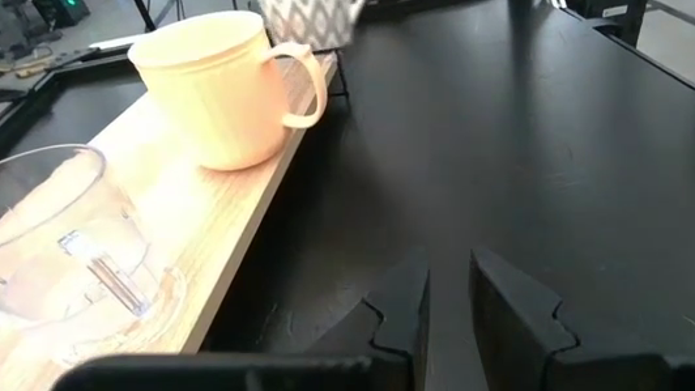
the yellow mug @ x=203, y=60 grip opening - 10 cm
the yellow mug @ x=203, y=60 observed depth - 25 cm
